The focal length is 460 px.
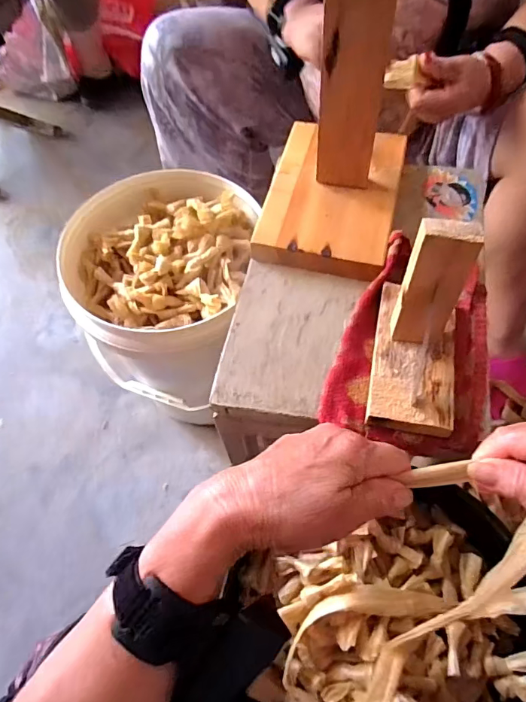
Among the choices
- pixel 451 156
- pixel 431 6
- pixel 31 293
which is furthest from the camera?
pixel 31 293

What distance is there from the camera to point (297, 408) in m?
0.412

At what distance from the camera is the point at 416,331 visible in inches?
15.51

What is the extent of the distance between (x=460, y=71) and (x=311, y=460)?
54.7 centimetres

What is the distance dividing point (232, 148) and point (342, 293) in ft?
1.661

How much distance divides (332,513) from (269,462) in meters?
0.046

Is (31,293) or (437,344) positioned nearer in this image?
(437,344)

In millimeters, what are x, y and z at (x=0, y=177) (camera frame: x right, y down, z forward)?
(-695, -457, 1306)

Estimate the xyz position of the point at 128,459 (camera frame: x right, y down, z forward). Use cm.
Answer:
(-25.3, 20.7, 87.7)

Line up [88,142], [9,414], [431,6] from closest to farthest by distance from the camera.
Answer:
[431,6] < [9,414] < [88,142]

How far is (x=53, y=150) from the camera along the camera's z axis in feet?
4.510

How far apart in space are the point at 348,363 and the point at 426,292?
3.85 inches

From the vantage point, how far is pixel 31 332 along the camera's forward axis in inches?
41.49

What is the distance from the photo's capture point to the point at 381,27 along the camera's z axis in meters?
0.398

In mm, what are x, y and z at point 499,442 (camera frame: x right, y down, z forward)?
(141, 55, 263)

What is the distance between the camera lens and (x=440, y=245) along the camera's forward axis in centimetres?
32.7

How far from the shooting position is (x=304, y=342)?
0.445 metres

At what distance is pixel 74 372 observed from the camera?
0.993 metres

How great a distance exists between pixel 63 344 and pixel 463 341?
2.827ft

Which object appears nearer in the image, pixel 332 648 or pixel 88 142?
pixel 332 648

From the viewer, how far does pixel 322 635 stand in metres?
0.408

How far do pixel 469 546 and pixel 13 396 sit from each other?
0.897 metres

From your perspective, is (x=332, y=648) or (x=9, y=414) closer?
(x=332, y=648)
